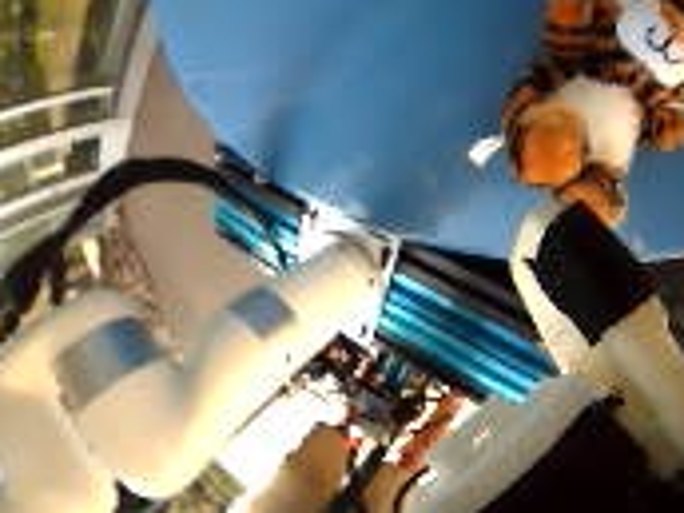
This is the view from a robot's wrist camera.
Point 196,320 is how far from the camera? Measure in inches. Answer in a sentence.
The camera sees point 196,320 at a depth of 125.3 in.
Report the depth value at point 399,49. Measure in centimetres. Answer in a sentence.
Point 399,49 lies at roughly 20.4 cm from the camera.
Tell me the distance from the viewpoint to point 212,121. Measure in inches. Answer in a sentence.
Looking through the camera, point 212,121 is about 15.1 in away.
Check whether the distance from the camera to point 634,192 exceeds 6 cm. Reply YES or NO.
YES.
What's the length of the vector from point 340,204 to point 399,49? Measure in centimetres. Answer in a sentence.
The 3D distance between point 340,204 and point 399,49 comes to 16.1 cm.
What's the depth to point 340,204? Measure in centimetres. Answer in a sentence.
The range from the camera to point 340,204 is 31.4 cm.
